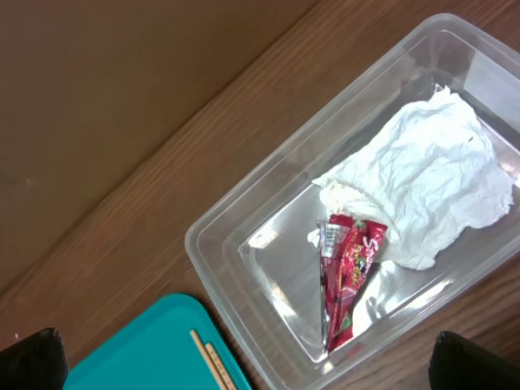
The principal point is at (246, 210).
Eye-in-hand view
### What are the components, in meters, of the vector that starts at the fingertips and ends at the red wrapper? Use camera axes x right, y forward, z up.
(0.095, 0.265, -0.028)

